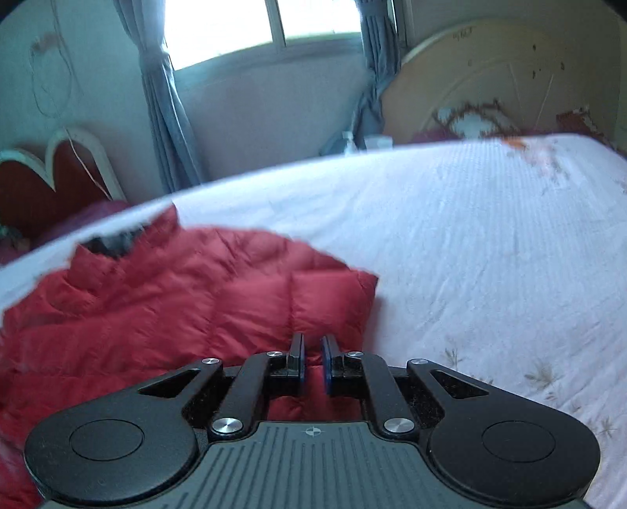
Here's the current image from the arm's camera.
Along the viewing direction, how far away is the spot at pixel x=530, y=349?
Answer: Roughly 6.5 inches
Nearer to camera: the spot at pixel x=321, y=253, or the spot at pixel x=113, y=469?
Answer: The spot at pixel x=113, y=469
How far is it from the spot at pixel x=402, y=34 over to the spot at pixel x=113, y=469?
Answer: Roughly 57.0 inches
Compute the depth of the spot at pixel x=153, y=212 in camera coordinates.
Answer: Roughly 16.2 inches
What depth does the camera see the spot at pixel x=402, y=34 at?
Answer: Roughly 36.3 inches
